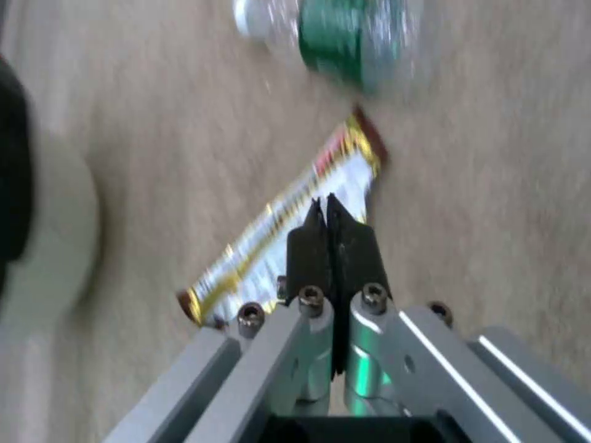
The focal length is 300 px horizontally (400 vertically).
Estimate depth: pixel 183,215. Roughly 331 mm.
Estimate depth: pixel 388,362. Roughly 83 mm.
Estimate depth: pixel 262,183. Roughly 285 mm.
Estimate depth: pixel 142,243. Roughly 358 mm.
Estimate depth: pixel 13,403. Roughly 455 mm.
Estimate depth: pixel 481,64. Roughly 210 mm.
